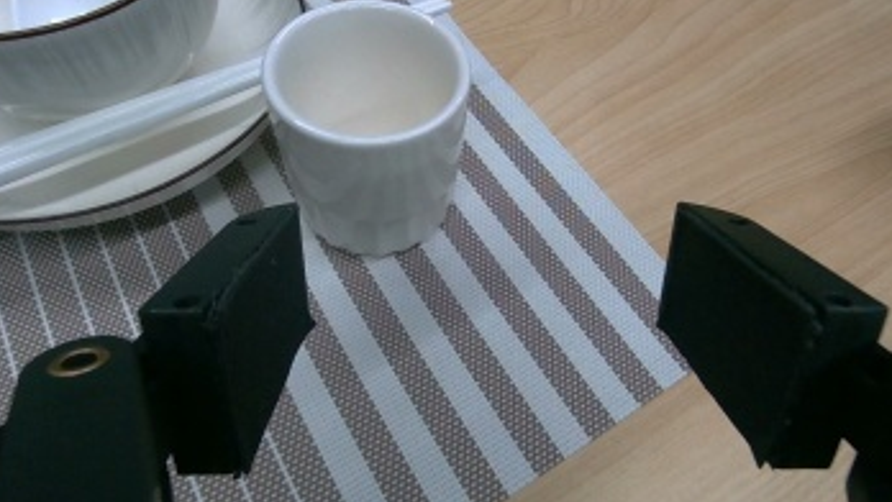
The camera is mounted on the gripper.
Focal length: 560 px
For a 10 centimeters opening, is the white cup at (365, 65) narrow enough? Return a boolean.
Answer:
True
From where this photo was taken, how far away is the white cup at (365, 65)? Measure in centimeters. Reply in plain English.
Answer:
In camera coordinates, the white cup at (365, 65) has a depth of 19.8 centimeters.
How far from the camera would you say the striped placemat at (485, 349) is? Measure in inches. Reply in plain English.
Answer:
Measured from the camera, the striped placemat at (485, 349) is 8.0 inches away.
